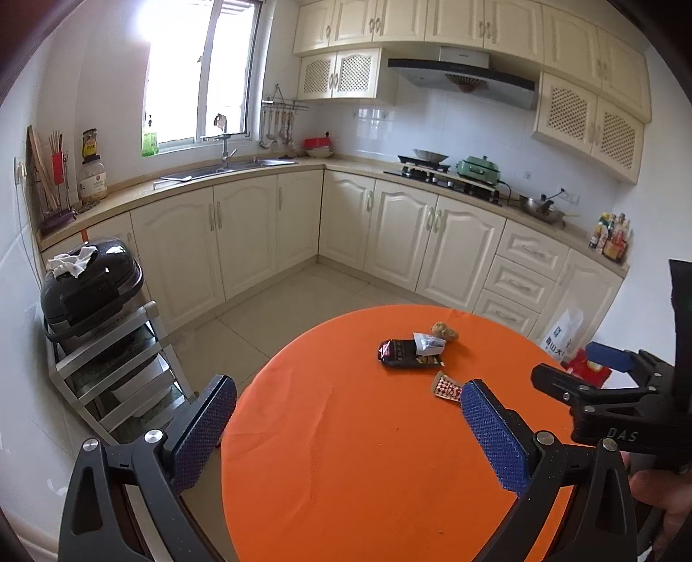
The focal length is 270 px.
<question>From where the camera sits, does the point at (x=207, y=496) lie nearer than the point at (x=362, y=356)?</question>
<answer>Nope</answer>
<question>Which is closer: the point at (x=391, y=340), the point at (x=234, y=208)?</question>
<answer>The point at (x=391, y=340)</answer>
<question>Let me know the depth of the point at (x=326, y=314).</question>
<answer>1.74 m</answer>
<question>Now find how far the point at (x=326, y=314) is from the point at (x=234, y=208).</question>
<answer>0.86 m</answer>
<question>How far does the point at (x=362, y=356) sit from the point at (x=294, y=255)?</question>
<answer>1.79 m</answer>
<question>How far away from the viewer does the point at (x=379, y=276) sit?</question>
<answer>2.09 m</answer>
